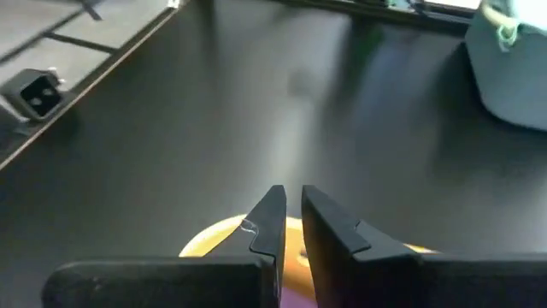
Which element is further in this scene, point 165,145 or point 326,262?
point 165,145

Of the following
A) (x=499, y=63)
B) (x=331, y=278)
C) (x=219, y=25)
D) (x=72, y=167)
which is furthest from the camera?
(x=219, y=25)

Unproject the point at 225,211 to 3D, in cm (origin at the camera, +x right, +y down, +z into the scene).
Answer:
(-4.9, 5.9, 28.9)

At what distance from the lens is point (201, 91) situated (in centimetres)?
40.1

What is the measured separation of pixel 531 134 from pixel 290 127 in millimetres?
327

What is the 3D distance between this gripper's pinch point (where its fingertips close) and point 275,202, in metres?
0.023

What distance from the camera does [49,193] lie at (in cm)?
29.3

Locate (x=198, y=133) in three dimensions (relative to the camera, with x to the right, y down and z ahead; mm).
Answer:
(-94, -27, 352)

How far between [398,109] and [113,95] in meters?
0.405

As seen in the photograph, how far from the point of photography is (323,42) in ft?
1.627

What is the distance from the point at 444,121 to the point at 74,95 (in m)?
0.513

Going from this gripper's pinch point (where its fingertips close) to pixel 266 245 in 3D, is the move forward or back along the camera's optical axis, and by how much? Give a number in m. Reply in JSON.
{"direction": "back", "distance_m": 0.047}

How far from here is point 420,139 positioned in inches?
14.19

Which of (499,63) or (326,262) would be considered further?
(499,63)

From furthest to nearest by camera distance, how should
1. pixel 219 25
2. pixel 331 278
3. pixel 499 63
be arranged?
pixel 219 25 → pixel 499 63 → pixel 331 278

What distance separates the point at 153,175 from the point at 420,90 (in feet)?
1.300

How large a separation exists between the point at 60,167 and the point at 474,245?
0.454m

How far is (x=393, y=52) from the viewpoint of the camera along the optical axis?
48.5cm

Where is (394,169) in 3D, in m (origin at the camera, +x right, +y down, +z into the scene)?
(0.145, 0.018, 0.330)

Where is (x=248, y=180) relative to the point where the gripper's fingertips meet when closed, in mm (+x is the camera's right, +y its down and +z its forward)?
(-38, 10, 204)

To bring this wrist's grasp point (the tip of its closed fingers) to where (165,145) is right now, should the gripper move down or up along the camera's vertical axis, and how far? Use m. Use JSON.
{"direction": "up", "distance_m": 0.030}

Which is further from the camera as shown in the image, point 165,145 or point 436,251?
point 165,145

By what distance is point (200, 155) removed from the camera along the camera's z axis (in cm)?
33.1

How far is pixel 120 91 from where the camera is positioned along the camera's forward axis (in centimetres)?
39.5

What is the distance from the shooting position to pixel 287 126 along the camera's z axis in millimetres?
366

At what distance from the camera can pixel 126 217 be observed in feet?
0.921

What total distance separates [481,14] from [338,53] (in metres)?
0.225
